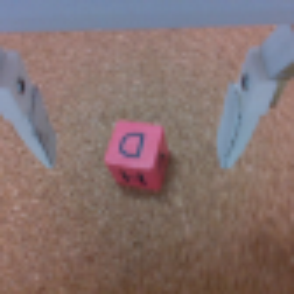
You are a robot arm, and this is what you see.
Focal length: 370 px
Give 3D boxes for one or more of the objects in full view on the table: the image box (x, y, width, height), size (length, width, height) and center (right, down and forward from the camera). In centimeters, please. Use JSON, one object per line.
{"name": "pink letter cube", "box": [105, 119, 63, 73], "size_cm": [3.8, 3.6, 3.6], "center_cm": [-0.6, 0.7, 26.5]}

